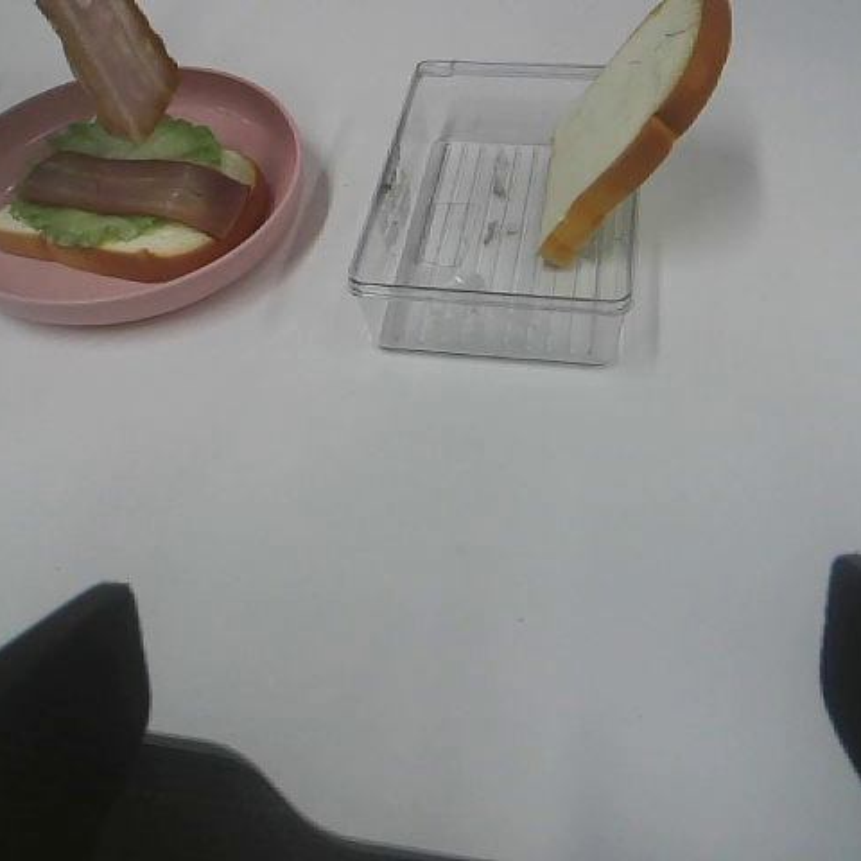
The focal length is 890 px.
Looking at the gripper, is the bread slice seen at (652, 90) off to its left or its right?
=> Right.
Determine the lateral and vertical displacement of the end effector required to align it with the bacon seen at (117, 54) in the gripper's frame. Round it.
=> Adjust 16 cm to the left and 7 cm up.
how far forward along the tool axis is the bread slice seen at (652, 90) relative to the finger tips
Round it.
=> Still 33 cm.
